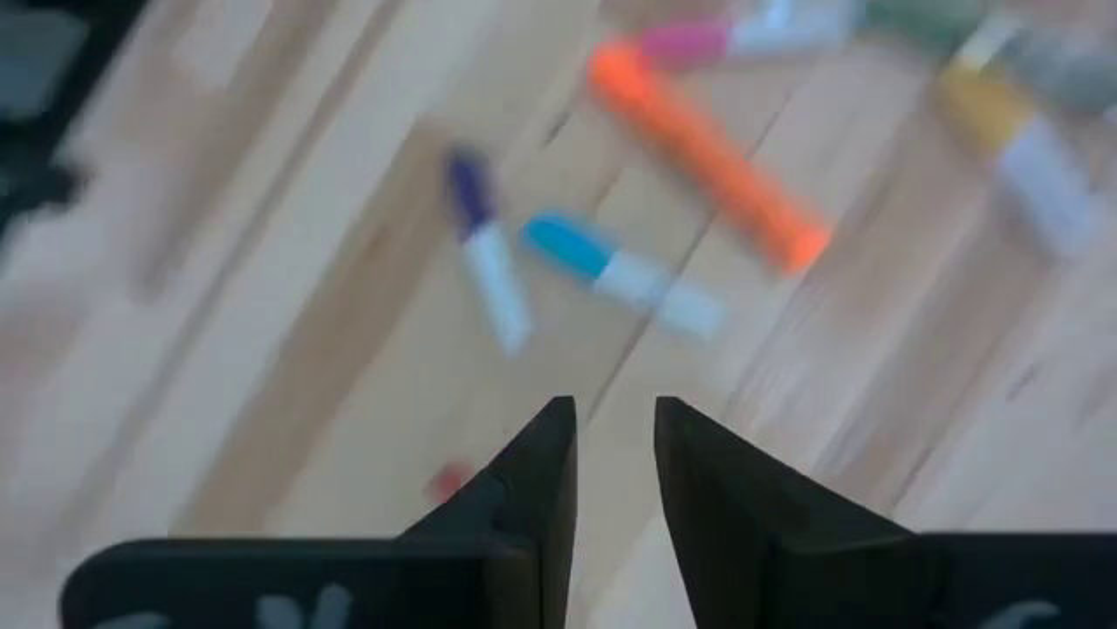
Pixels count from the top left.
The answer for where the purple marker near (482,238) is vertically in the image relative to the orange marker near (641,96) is down.
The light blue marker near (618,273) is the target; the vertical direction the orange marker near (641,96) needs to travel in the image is down.
